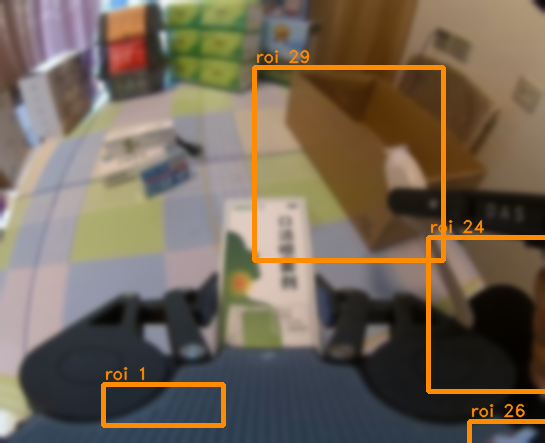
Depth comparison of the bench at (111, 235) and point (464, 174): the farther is the bench at (111, 235).
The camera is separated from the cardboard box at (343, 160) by 34.9 cm.
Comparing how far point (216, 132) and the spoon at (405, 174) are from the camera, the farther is point (216, 132).
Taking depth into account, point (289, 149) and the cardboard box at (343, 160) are 14.9 cm apart.
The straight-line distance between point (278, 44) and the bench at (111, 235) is 61.6 cm.
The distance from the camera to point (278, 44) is 57.9 cm.
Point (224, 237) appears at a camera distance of 15.6 cm.
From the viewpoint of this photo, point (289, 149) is 47.2 cm away.
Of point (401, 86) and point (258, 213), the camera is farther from point (401, 86).
